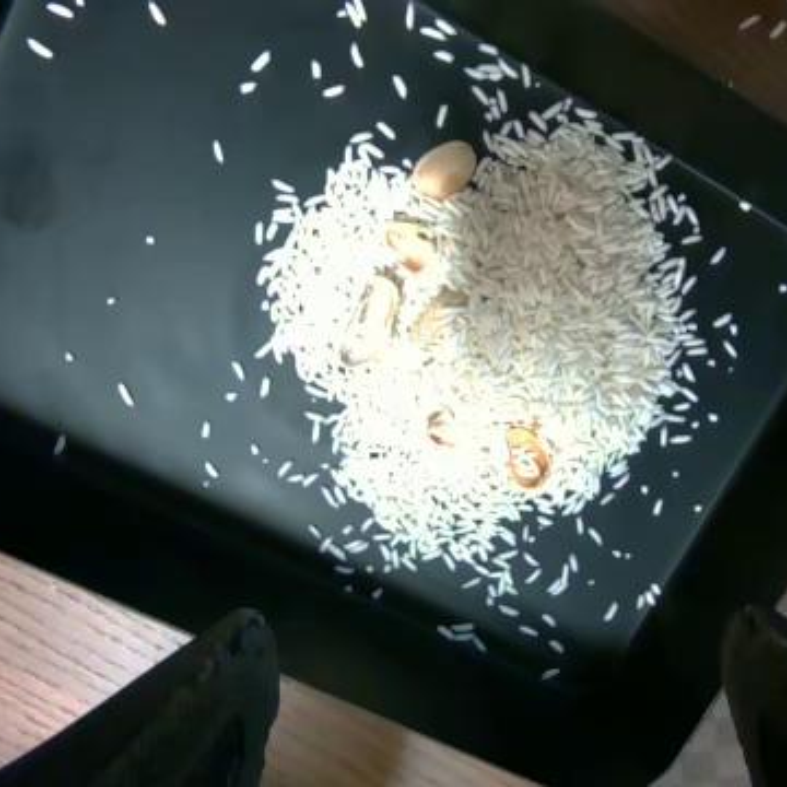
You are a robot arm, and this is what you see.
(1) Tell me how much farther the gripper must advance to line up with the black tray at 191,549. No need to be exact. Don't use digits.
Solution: ten centimetres
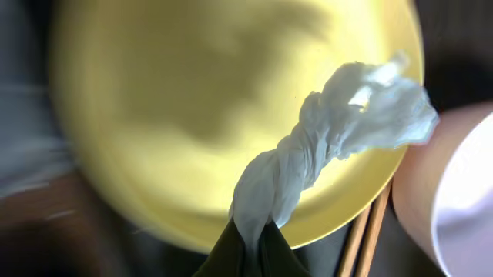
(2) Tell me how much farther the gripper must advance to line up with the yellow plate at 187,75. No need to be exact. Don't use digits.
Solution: seven centimetres
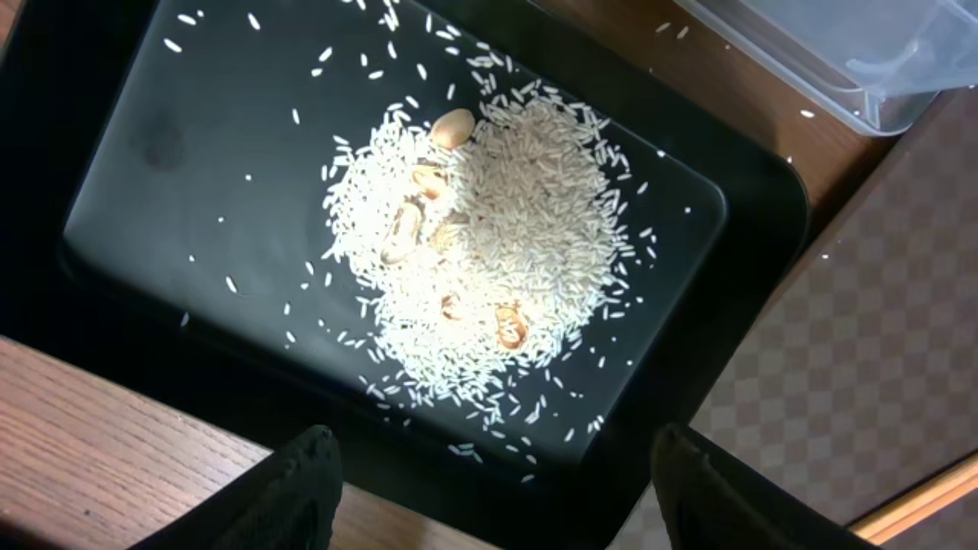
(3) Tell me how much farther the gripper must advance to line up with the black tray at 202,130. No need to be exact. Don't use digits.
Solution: thirteen centimetres
